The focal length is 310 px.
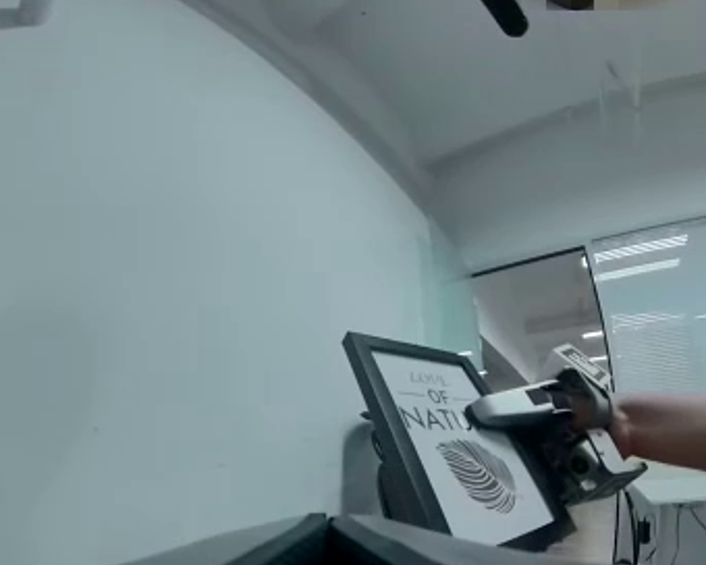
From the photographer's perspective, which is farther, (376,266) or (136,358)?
(376,266)

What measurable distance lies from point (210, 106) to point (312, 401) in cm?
97.6

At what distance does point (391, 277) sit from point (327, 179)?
0.537 m

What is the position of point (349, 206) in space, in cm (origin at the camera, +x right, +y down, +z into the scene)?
(-1.2, -33.3, 140.7)

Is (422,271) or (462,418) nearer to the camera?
(462,418)

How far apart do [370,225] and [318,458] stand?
1.059 metres

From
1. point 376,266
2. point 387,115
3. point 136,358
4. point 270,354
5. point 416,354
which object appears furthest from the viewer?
point 387,115

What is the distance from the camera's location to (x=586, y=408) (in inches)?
9.37

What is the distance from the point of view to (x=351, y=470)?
930mm

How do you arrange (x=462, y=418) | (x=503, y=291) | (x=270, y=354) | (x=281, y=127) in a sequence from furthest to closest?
(x=503, y=291), (x=281, y=127), (x=270, y=354), (x=462, y=418)

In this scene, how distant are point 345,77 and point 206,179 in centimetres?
170.6

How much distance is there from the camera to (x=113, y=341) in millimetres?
514

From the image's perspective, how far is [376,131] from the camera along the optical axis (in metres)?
2.332

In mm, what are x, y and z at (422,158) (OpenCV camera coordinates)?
(627, -1135, 2886)

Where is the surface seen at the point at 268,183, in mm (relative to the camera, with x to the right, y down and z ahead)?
(-268, -330, 1026)

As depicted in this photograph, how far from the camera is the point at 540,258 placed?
2.280 metres

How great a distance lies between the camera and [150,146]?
0.715 metres

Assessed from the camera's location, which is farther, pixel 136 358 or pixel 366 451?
pixel 366 451

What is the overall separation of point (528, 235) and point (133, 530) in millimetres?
2792

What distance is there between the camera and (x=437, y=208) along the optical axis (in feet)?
9.421

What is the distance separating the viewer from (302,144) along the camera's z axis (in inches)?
49.40

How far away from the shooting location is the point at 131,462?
0.450 metres

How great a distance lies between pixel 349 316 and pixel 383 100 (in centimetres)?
202.8
